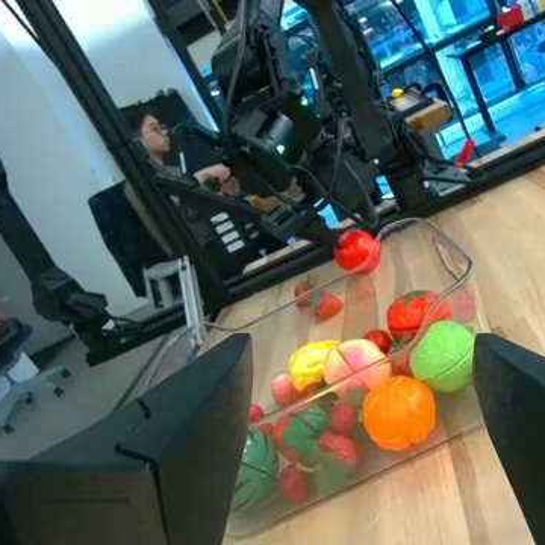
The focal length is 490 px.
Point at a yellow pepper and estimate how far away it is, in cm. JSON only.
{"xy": [306, 362], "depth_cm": 37.6}
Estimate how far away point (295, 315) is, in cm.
64.8
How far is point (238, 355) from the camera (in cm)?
9.1
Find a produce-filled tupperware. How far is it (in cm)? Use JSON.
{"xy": [356, 426], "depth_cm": 31.5}
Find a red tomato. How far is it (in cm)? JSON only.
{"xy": [359, 249], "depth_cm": 64.5}
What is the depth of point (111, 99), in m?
0.72
